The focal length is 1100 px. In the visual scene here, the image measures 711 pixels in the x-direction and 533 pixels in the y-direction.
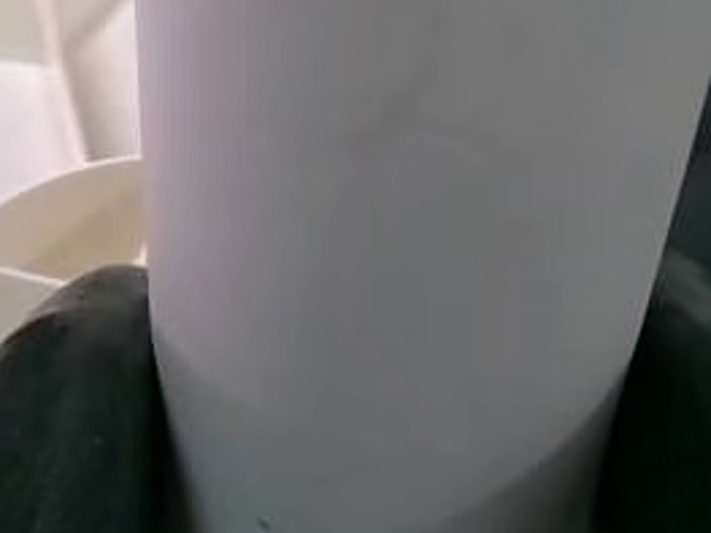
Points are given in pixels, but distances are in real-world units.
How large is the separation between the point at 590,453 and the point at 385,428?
0.055 ft

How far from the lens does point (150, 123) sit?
2.70 inches

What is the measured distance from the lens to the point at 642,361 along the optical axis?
0.076 meters

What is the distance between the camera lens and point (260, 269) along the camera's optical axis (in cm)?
6.5

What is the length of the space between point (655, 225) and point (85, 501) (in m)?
0.038

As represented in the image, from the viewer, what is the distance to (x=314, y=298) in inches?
2.53

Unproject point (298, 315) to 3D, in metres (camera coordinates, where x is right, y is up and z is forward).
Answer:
(-0.003, -0.003, 0.065)

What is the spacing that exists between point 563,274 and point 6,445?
1.37 inches

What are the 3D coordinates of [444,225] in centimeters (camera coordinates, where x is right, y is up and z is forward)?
(0.5, 0.2, 6.2)

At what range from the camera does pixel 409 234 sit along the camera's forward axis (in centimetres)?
6.2

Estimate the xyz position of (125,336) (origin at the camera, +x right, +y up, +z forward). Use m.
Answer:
(-0.016, -0.005, 0.075)

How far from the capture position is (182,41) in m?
0.062

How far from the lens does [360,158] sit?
2.36 inches

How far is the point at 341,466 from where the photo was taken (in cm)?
7.0

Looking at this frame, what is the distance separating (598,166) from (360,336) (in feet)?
0.055

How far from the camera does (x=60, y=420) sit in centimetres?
6.7
